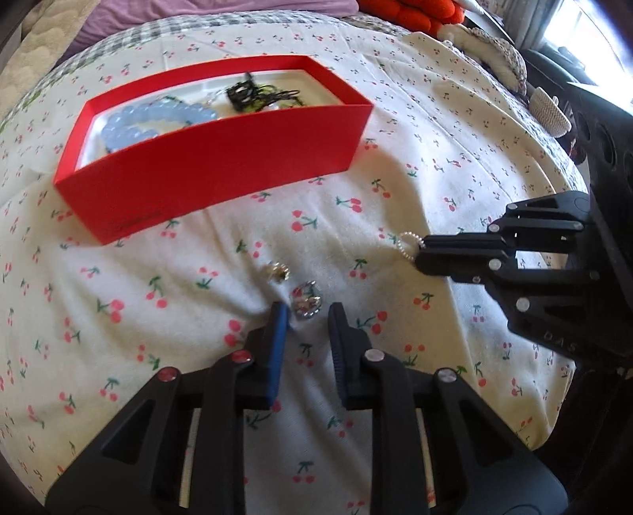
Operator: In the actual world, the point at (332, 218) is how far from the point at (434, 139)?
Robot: distance from the point at (332, 218) to the point at (434, 139) is roughly 17.0 cm
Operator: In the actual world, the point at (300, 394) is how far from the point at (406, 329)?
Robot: distance from the point at (300, 394) to the point at (406, 329) is roughly 6.6 cm
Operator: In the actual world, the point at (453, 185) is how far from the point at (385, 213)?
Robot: distance from the point at (453, 185) to the point at (385, 213) is roughly 9.4 cm
